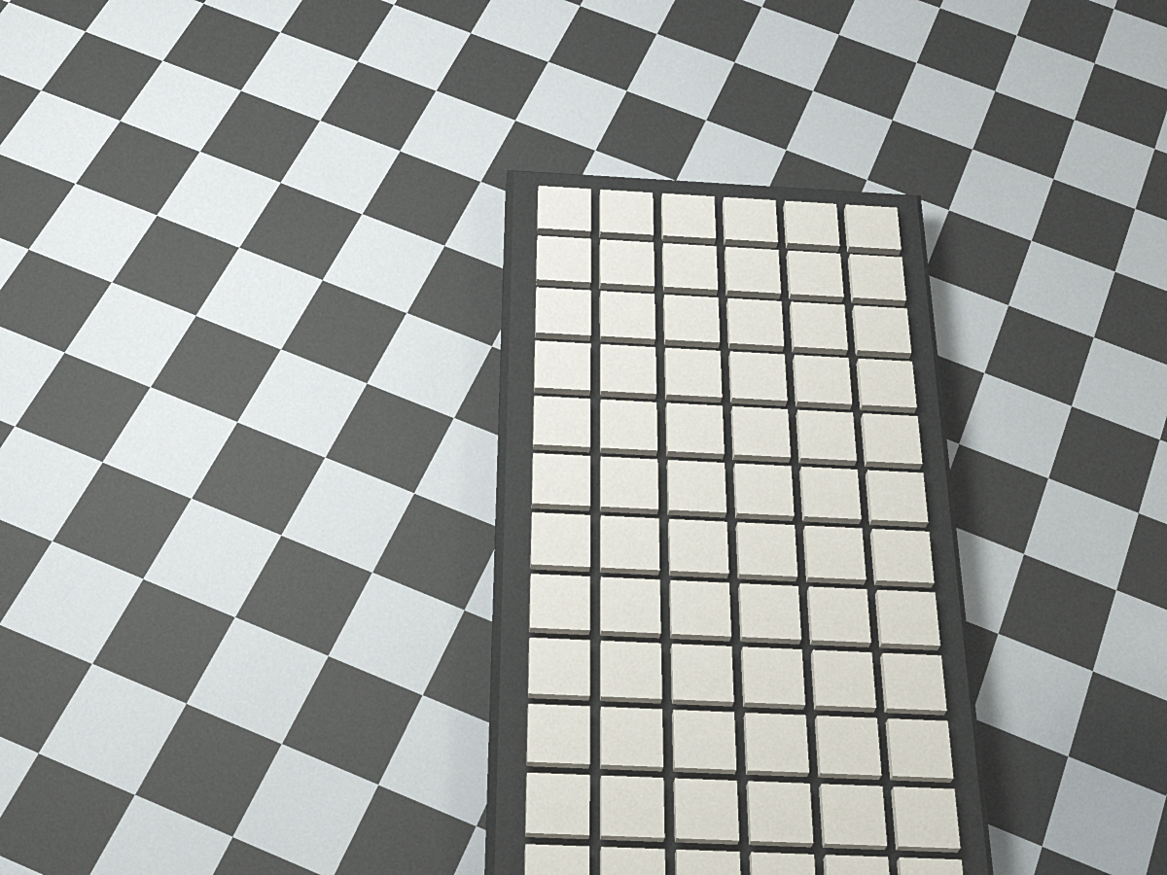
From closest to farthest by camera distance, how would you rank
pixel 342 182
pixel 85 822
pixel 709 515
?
pixel 85 822 → pixel 709 515 → pixel 342 182

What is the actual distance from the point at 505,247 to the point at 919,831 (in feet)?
0.697

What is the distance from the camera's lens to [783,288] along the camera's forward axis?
599mm

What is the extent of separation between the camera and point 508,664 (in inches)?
20.70

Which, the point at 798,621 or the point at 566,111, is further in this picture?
the point at 566,111

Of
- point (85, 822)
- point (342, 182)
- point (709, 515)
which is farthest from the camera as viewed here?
point (342, 182)

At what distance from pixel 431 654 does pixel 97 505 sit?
103mm

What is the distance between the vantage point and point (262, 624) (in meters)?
0.541

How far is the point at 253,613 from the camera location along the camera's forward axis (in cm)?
54.2

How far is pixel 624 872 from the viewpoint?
49.6 centimetres

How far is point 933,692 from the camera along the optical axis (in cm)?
53.0

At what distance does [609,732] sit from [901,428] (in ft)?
0.424

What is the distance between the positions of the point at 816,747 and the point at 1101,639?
0.097m

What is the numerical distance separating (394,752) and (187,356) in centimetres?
13.8

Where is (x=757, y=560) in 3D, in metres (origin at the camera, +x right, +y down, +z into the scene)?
(0.048, 0.034, 0.546)

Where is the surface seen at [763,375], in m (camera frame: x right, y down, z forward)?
(0.052, -0.018, 0.578)

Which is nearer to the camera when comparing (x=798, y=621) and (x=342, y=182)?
(x=798, y=621)

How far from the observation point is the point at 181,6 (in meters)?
0.653

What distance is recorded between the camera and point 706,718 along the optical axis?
1.705ft

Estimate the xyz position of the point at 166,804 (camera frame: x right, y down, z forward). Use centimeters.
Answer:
(-10.7, 9.4, 51.2)

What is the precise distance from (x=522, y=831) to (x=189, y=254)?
0.212 meters

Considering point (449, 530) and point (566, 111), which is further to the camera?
point (566, 111)

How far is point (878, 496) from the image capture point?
56.0 centimetres
